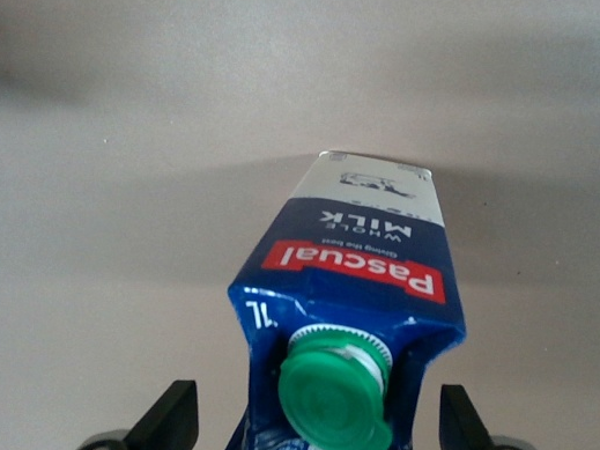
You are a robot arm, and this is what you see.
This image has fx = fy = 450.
Input: Gripper-to-cap alignment offset, please. (Unit: meters) Count right and down as positive.
Output: +0.008, -0.033
